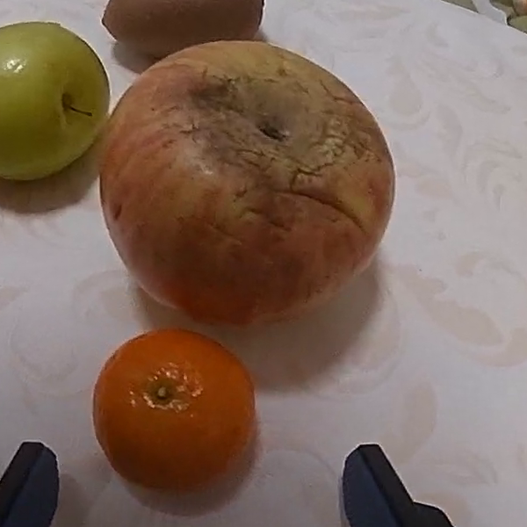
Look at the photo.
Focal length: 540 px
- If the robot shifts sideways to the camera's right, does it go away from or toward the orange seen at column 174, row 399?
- Away from.
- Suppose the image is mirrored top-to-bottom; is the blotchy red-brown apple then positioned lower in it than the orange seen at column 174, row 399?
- Yes.
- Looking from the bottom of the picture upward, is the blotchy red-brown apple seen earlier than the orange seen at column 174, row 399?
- No.
